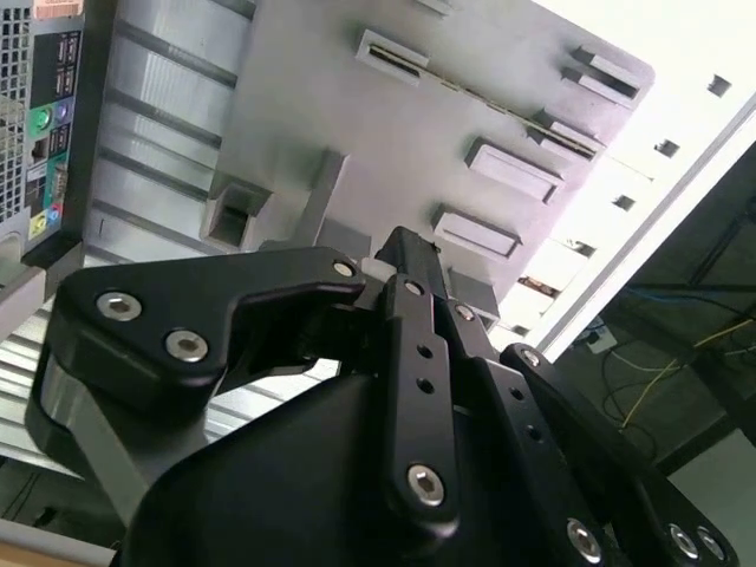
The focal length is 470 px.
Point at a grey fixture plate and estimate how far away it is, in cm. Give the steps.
Position in the image: (308, 99)
Opposite edges: (240, 78), (589, 170)
Size in the image = √((589 − 240)² + (170 − 78)²) = 361 px
Actual size ≈ 21.6 cm
Depth = focal length × actual size ÷ size in the image = 470 × 21.6 ÷ 361 = 28.1 cm
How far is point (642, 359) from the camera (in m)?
1.417
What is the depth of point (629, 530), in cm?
8.6
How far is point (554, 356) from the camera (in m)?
0.375
